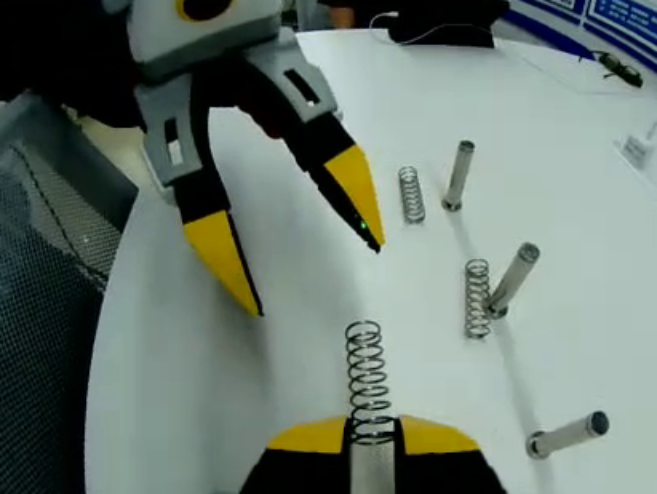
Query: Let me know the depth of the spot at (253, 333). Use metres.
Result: Approximately 0.192 m
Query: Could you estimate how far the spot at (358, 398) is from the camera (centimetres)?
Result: Approximately 16.4 cm
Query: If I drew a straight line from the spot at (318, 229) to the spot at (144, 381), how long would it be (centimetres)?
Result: Approximately 15.8 cm
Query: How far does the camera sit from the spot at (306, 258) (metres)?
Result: Approximately 0.225 m
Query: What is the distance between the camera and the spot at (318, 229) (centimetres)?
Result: Approximately 24.1 cm
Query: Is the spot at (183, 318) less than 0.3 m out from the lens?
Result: Yes
